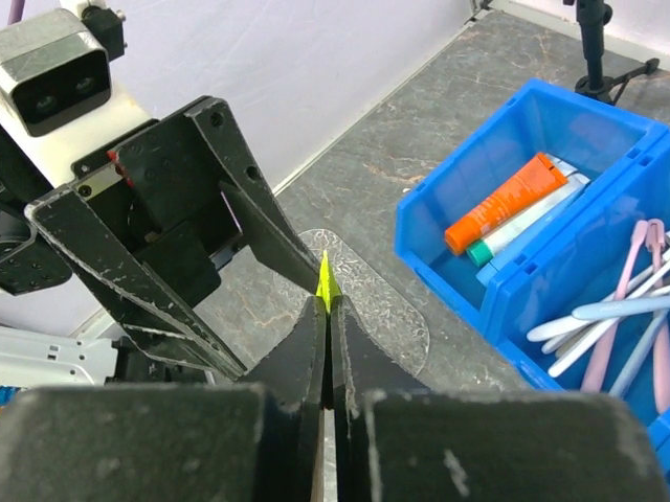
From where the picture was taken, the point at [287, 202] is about 75.4 cm away.
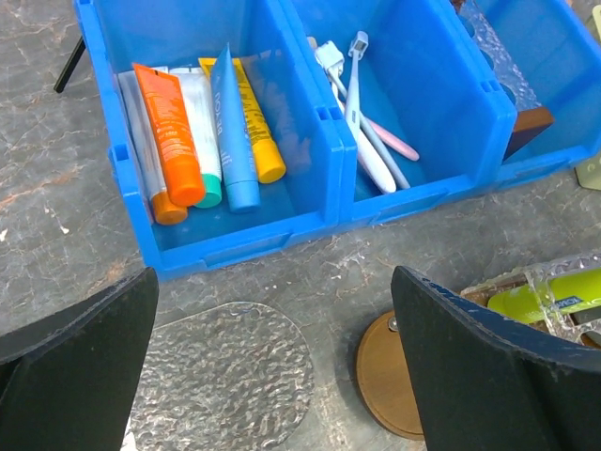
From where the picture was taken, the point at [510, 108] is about 34.3 cm away.
